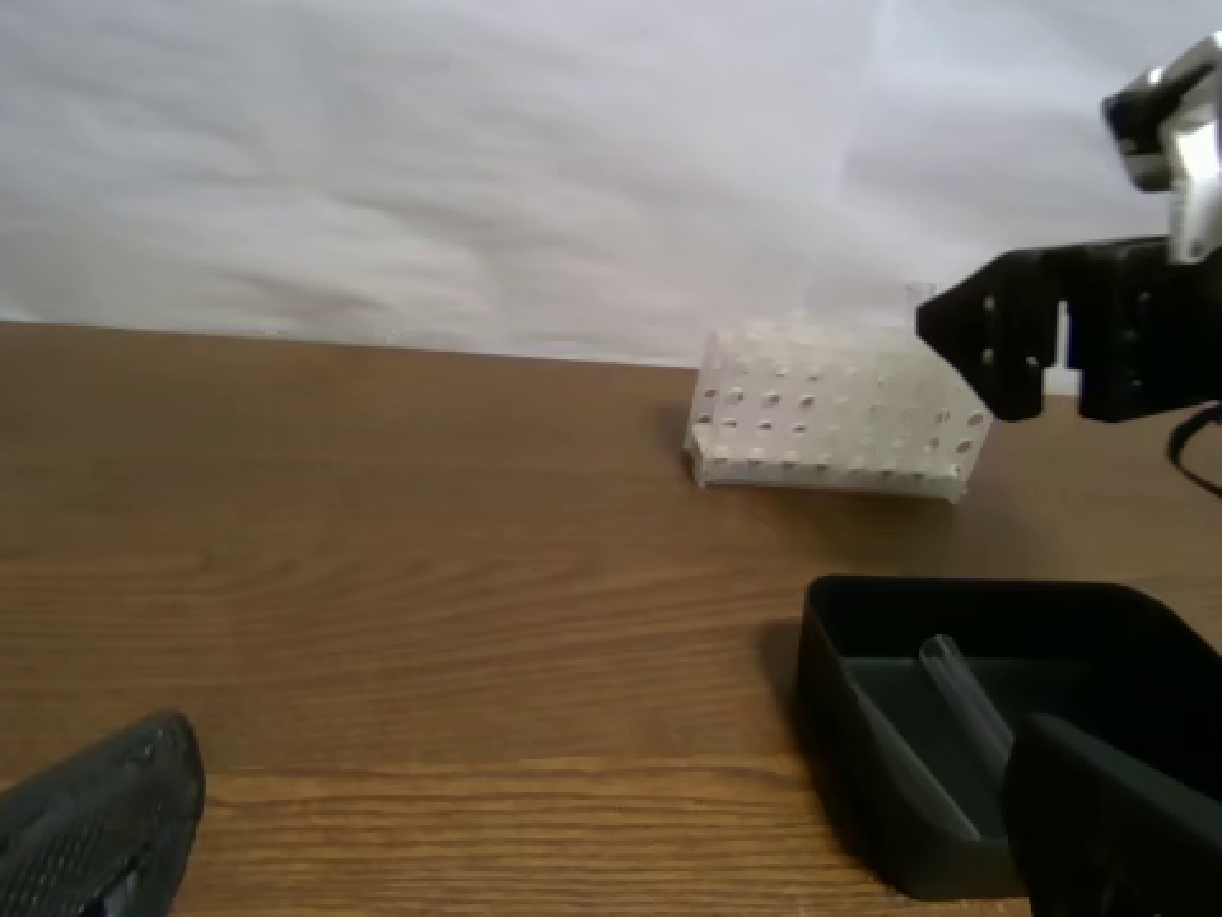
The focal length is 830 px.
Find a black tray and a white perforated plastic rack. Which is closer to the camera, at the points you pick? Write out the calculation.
Black tray: pixel (1085, 653), depth ≈ 39.7 cm
White perforated plastic rack: pixel (836, 408), depth ≈ 48.9 cm
Comparison: 39.7 < 48.9
Closer: black tray
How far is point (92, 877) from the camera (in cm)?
8.2
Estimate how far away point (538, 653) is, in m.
0.366
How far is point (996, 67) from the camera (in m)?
0.579
